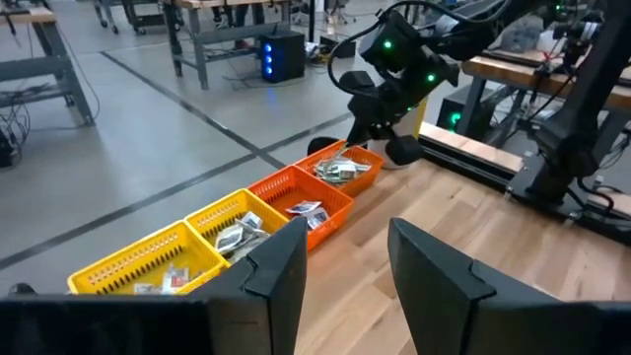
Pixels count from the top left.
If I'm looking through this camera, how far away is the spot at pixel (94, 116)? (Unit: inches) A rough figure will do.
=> 106 in
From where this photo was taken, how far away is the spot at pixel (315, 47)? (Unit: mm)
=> 3989 mm
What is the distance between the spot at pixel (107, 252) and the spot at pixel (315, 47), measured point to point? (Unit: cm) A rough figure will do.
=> 332 cm
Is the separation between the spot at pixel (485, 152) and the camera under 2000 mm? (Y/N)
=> Y
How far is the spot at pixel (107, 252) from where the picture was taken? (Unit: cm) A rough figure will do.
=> 155 cm
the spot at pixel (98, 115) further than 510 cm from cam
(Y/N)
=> N
